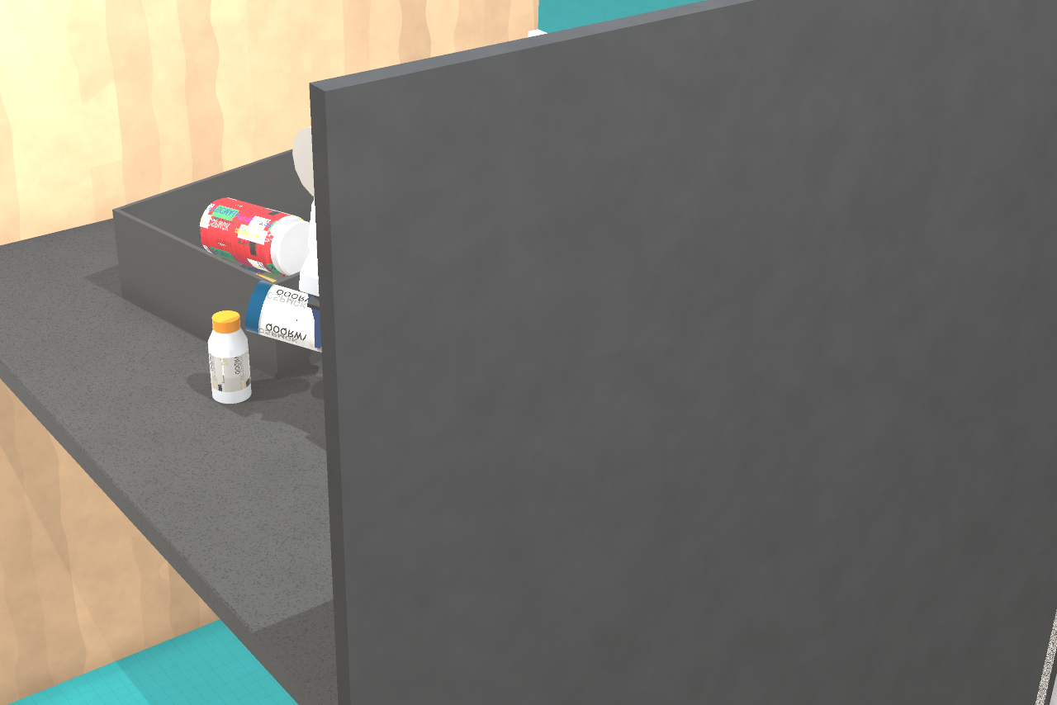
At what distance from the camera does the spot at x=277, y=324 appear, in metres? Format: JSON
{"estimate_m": 1.70}
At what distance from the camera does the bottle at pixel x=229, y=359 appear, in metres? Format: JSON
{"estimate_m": 1.74}
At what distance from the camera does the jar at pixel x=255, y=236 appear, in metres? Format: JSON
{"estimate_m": 1.83}
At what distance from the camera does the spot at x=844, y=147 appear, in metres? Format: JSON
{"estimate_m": 1.35}
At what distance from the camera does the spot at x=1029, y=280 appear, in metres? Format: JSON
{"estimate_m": 1.62}
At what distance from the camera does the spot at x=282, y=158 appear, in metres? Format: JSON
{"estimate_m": 2.10}
